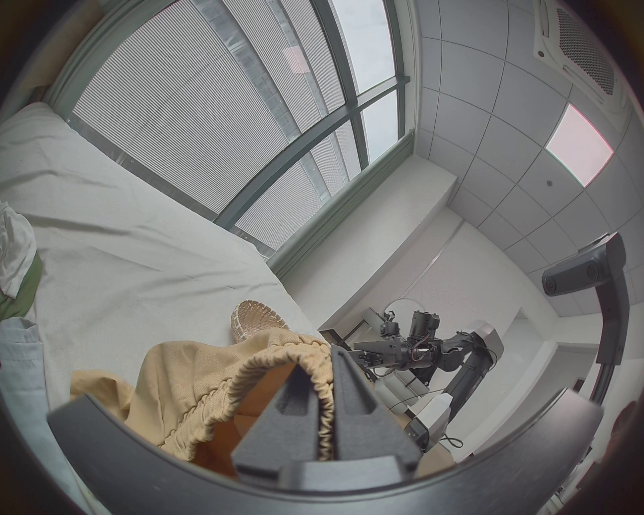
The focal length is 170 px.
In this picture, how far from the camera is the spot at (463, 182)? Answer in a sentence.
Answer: Seen from the camera, the spot at (463, 182) lies at a depth of 74.4in.
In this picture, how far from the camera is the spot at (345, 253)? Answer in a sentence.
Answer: Seen from the camera, the spot at (345, 253) lies at a depth of 83.1in.
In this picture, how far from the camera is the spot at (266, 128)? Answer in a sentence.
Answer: Seen from the camera, the spot at (266, 128) lies at a depth of 43.1in.
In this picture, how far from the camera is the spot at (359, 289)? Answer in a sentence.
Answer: Seen from the camera, the spot at (359, 289) lies at a depth of 76.9in.
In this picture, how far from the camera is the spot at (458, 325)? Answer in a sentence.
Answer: Seen from the camera, the spot at (458, 325) lies at a depth of 80.5in.
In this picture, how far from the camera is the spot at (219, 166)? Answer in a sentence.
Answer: Seen from the camera, the spot at (219, 166) lies at a depth of 41.7in.
